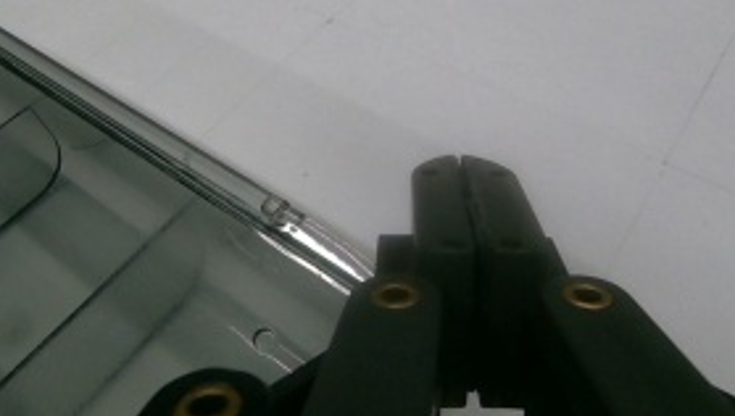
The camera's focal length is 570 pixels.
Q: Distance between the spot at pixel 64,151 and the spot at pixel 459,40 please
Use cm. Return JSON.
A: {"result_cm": 12.9}
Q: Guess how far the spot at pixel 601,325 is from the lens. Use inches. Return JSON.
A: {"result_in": 2.5}
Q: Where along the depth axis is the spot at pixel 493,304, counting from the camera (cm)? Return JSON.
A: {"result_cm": 7.7}
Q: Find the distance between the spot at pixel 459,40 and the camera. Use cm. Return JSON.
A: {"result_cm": 18.9}
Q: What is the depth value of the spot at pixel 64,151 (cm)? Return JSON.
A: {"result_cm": 18.1}
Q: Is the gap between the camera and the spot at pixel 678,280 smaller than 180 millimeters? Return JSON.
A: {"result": true}
